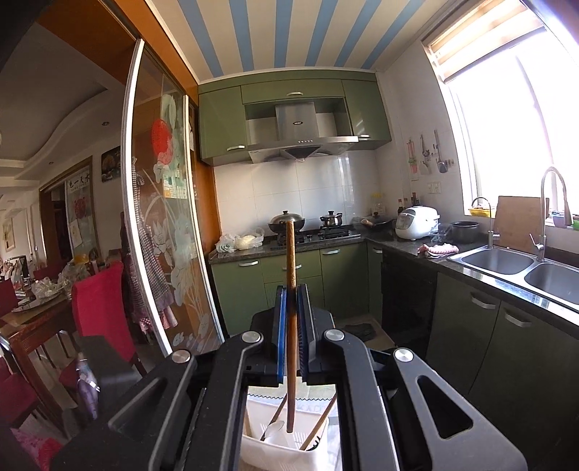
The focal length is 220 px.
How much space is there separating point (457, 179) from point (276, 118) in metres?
1.59

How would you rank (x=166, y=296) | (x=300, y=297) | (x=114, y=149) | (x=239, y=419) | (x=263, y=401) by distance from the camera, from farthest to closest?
(x=114, y=149) > (x=166, y=296) > (x=263, y=401) > (x=300, y=297) > (x=239, y=419)

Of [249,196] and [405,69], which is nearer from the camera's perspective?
[405,69]

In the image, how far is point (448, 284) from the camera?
78.7 centimetres

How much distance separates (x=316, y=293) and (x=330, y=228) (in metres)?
0.61

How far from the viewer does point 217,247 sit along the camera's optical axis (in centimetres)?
192.8

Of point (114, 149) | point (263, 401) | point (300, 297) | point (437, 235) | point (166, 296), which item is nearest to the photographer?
point (300, 297)

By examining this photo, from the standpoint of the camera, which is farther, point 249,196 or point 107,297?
point 249,196

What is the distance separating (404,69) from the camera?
1347 mm

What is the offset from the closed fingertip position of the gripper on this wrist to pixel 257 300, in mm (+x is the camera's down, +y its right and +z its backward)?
(471, -254, -1660)

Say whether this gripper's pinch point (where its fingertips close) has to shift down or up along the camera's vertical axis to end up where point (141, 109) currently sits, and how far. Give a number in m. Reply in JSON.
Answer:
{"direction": "up", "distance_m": 0.701}

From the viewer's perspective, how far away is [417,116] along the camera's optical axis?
1434 millimetres

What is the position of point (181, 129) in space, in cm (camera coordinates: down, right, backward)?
(-82.6, -79.7, -139.8)

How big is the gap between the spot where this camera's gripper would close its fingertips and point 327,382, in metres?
0.07

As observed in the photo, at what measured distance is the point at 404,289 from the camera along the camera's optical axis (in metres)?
1.21

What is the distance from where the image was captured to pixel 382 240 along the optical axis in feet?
4.96

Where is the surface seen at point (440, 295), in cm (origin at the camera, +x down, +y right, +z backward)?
(26.4, 72.3, -85.5)

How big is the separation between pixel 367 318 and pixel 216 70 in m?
2.63

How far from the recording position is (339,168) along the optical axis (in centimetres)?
222.9

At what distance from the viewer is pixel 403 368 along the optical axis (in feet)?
0.19

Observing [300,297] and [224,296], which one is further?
[224,296]

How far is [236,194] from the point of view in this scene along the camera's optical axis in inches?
86.57

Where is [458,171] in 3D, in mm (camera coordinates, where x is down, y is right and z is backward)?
(-472, 1192, -1165)

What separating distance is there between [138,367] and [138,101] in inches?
60.52

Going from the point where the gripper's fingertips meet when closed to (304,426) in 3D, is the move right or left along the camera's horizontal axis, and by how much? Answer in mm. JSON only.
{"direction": "right", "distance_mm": 22}

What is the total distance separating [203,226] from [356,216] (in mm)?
1524

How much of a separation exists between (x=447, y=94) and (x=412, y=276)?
1.35 meters
